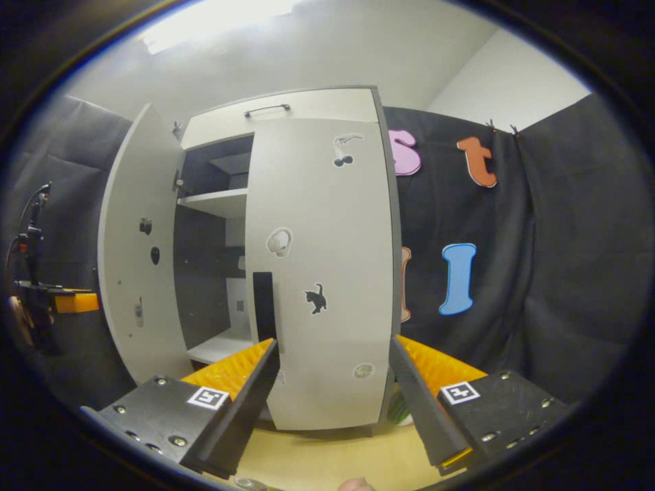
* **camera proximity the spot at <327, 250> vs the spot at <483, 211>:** spot at <327, 250>
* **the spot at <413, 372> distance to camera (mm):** 90
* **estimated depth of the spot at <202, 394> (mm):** 60
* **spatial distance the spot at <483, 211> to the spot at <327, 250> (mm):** 775
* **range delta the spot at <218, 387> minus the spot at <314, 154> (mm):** -270
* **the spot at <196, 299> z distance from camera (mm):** 522
